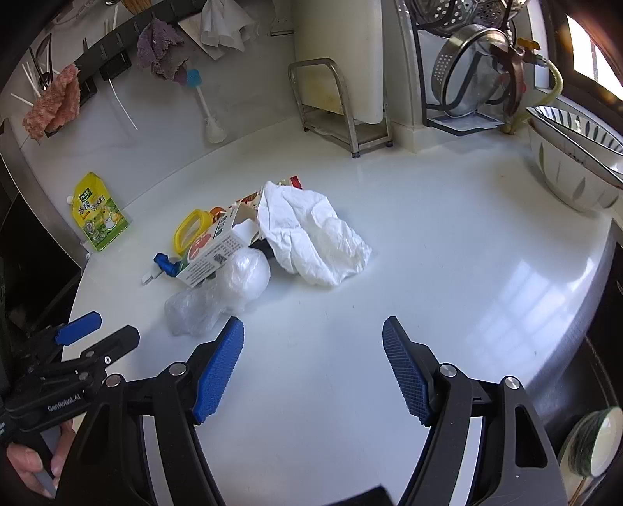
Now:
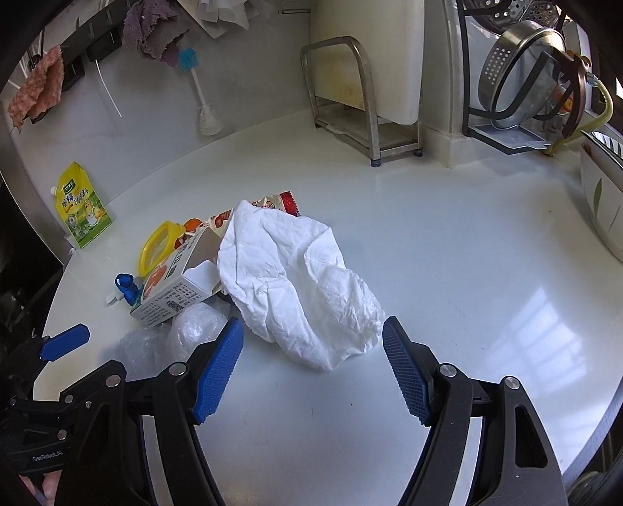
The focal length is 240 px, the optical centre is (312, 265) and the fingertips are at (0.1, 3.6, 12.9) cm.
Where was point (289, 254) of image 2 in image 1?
[301, 213]
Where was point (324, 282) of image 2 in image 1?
[326, 227]
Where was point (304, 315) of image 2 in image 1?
[314, 250]
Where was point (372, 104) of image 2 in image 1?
[348, 110]
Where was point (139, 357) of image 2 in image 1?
[186, 307]
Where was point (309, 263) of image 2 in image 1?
[315, 217]
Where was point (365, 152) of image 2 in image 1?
[347, 147]
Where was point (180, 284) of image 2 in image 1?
[229, 237]
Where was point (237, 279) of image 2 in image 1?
[270, 228]
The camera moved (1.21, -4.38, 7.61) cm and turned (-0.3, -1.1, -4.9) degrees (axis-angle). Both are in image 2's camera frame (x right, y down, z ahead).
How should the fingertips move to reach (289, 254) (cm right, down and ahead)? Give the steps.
Match in image 1: (301, 213)
Lens distortion: small
Corrected for the turn = (301, 213) rotated by (0.3, 1.1, 4.9) degrees = (310, 211)
Shift in y = 211 - 254 = -43 px
Pixels from centre = 211 - 265 = -54 px
Depth = (focal length · move down - pixels from centre · move ahead) / shift = (240 · (-4.38) - (-54) · 7.61) / (-43) = (-1051.2 - (-410.94)) / (-43) = -640.26 / (-43) = 14.9 cm
Right of the camera = (x - centre x) · depth / focal length = (289 - 312) · 14.9 / 240 = -1.4 cm
Down from the camera = (y - centre y) · depth / focal length = (254 - 265) · 14.9 / 240 = -0.7 cm
From the fingertips = (right, down, depth) - fingertips = (-1.4, -0.7, 14.9) - (0.1, 3.6, 12.9) = (-1.5, -4.3, 2.0) cm
Between the fingers? no
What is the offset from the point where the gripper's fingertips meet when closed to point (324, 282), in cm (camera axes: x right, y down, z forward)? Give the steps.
Match in image 1: (326, 227)
Lens distortion: small
Corrected for the turn = (326, 227) rotated by (0.3, 1.1, 4.9) degrees = (334, 227)
Shift in y = 227 - 282 = -55 px
Pixels from centre = 227 - 265 = -38 px
Depth = (focal length · move down - pixels from centre · move ahead) / shift = (240 · (-4.38) - (-38) · 7.61) / (-55) = (-1051.2 - (-289.18)) / (-55) = -762.02 / (-55) = 13.9 cm
Right of the camera = (x - centre x) · depth / focal length = (324 - 312) · 13.9 / 240 = 0.7 cm
Down from the camera = (y - centre y) · depth / focal length = (282 - 265) · 13.9 / 240 = 1.0 cm
From the fingertips = (right, down, depth) - fingertips = (0.7, 1.0, 13.9) - (0.1, 3.6, 12.9) = (0.6, -2.6, 1.0) cm
Between the fingers? no
